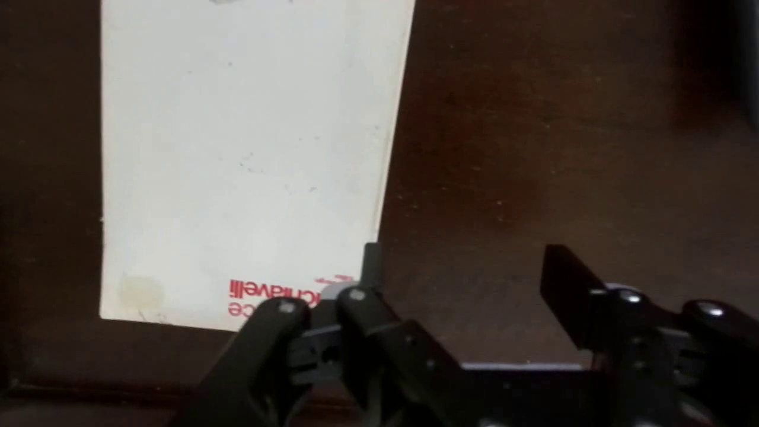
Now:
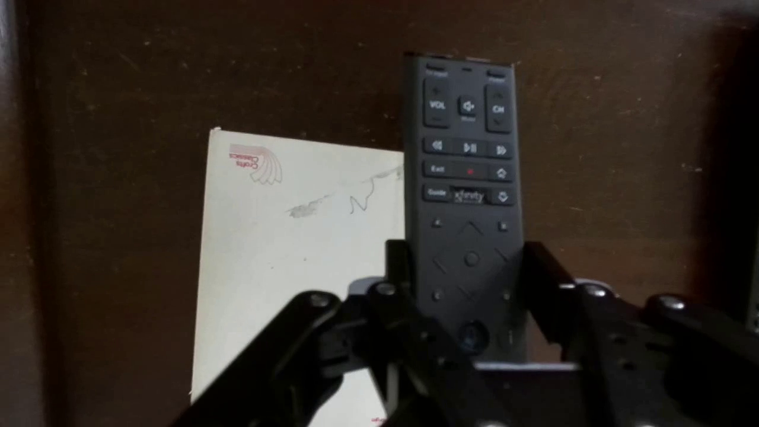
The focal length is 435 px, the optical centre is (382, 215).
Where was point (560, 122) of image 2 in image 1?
out of view
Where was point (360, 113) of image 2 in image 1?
out of view
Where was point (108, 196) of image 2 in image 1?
out of view
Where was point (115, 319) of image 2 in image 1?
[25, 127]
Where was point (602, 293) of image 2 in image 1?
on the gripper
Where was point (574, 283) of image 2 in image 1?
on the gripper
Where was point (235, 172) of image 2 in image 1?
out of view
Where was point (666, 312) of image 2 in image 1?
on the gripper
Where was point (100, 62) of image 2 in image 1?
out of view
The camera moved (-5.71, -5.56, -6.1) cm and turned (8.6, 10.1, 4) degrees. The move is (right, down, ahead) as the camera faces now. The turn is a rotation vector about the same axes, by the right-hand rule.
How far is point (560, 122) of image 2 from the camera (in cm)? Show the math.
Match in image 1: out of view, so can't triangulate
Estimated depth ≈ 25.5 cm
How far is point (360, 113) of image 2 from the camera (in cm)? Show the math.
Match in image 1: out of view, so can't triangulate
Estimated depth ≈ 23.8 cm
